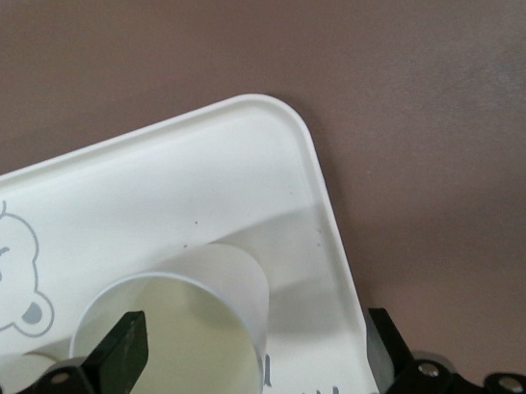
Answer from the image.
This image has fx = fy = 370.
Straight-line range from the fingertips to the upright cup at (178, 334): 2.6 inches.
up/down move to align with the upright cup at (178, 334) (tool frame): 1.2 inches down.
